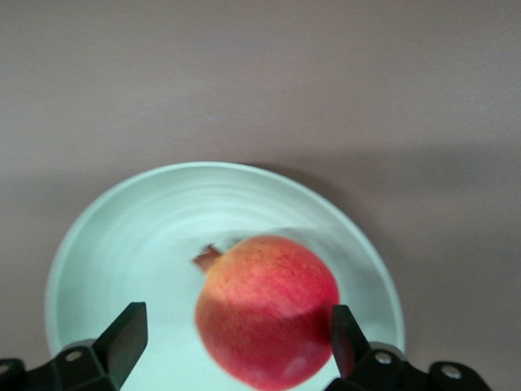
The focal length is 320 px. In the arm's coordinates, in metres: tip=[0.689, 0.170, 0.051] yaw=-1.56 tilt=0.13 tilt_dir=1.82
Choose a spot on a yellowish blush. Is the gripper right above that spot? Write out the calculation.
Yellowish blush: at (221, 275)
Where the gripper would land: (241, 311)
Error right in the image ≈ -0.011 m
Error up in the image ≈ 0.019 m
Image right, in the arm's axes = (cos(yaw), sin(yaw)) = (cos(-1.56), sin(-1.56)) = (0.011, -1.000)
Image up, in the arm's axes = (-sin(yaw), cos(yaw)) = (1.000, 0.011)
Move = error right × image right + error up × image up = -0.011 × (0.011, -1.000) + 0.019 × (1.000, 0.011) = (0.019, 0.011) m
New position = tip + move = (0.689, 0.170) + (0.019, 0.011) = (0.708, 0.181) m
Length of the move = √(0.019² + 0.011²) = 0.022 m
Lined up (within 0.02 m)? 0.022 ≥ 0.02, so no
